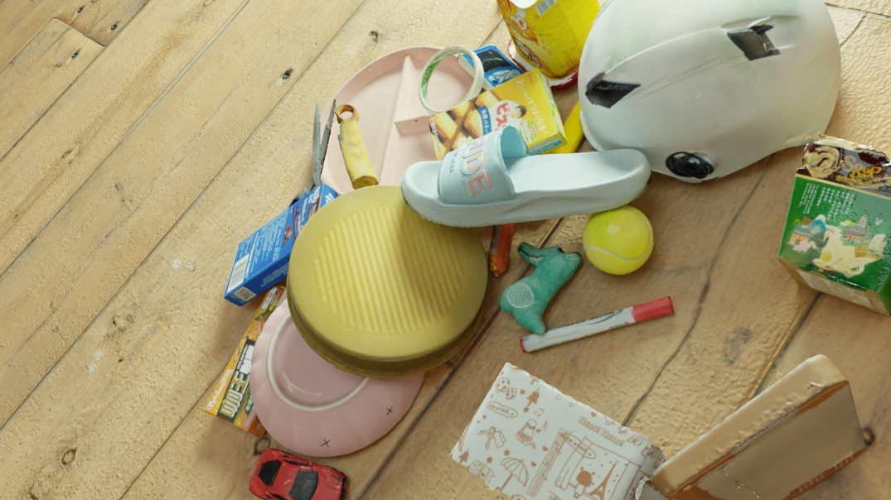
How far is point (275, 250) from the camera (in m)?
0.850
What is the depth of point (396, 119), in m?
0.915
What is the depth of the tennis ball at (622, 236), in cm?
70.3
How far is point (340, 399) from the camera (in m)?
0.743
